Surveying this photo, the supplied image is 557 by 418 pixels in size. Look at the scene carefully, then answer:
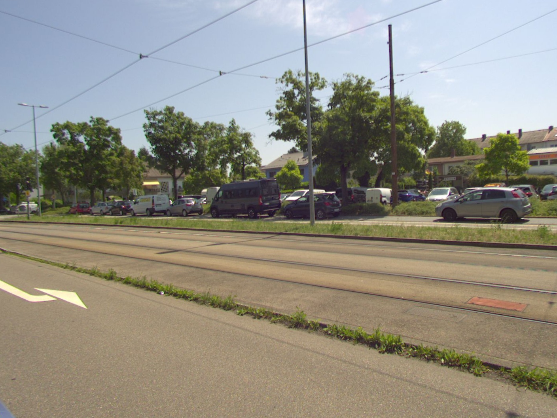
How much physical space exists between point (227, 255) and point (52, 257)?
5.91m

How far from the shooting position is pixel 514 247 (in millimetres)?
9188

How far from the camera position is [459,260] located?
8.62 m

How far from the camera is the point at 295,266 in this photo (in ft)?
29.3

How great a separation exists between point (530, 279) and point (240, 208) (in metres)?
22.2

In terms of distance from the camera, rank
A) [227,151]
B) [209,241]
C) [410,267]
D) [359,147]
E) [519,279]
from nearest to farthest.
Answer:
[519,279] → [410,267] → [209,241] → [359,147] → [227,151]

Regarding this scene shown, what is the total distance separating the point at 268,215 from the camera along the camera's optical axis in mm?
27024

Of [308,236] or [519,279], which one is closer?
[519,279]

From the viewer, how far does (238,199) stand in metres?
27.7

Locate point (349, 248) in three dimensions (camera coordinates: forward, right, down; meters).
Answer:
(11.51, 2.10, 1.12)

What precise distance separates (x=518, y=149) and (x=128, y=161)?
42775mm

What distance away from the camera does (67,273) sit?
382 inches

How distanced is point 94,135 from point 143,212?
19.0 meters

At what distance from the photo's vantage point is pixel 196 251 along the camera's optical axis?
12551mm

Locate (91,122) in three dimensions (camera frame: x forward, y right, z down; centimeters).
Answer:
(5198, -2404, -1091)

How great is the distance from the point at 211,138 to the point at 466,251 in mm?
25938

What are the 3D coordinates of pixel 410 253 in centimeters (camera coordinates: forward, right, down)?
(997, 338, 110)

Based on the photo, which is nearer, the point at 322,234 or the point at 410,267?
the point at 410,267

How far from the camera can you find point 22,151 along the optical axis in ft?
240

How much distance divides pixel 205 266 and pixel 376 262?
4.07 meters

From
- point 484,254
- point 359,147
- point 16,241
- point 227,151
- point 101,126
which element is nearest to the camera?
point 484,254

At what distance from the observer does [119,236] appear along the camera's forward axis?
67.7ft

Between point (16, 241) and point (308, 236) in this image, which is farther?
point (16, 241)
